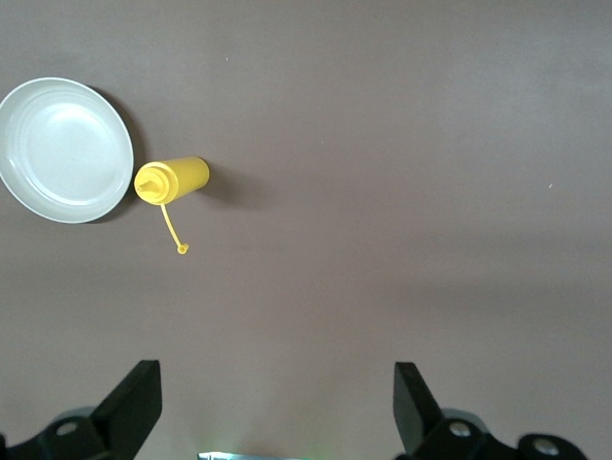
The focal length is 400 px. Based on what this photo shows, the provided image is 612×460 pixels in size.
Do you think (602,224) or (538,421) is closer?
(602,224)

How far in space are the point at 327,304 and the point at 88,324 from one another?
1.260ft

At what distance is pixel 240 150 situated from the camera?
557 mm

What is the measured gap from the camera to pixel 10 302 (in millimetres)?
633

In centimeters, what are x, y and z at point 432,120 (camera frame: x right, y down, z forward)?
(17.1, -14.9, 53.7)

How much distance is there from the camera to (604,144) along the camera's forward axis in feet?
1.76

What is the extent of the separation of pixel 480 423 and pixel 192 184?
590 millimetres

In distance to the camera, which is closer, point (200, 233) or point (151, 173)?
point (151, 173)

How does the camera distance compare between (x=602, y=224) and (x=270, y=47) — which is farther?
(x=602, y=224)

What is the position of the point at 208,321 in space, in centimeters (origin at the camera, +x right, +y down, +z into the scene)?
(-15.3, 14.3, 62.6)

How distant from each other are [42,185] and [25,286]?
172 mm

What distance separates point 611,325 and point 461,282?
243 millimetres

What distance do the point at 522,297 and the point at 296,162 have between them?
39.4 cm

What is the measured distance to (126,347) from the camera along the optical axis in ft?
2.11

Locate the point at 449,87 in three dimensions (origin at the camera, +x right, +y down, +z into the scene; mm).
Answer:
(191, -190, 526)

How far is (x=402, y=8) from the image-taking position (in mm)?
505

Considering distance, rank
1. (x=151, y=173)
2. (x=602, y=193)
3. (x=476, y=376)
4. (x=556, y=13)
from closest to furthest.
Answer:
(x=151, y=173) → (x=556, y=13) → (x=602, y=193) → (x=476, y=376)

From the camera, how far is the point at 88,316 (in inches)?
24.93

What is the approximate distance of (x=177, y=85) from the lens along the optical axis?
54.0 cm

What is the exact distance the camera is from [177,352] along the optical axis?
0.64m

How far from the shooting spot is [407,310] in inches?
23.92

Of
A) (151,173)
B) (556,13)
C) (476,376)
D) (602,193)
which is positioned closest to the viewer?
(151,173)

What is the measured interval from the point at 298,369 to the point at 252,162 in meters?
0.34
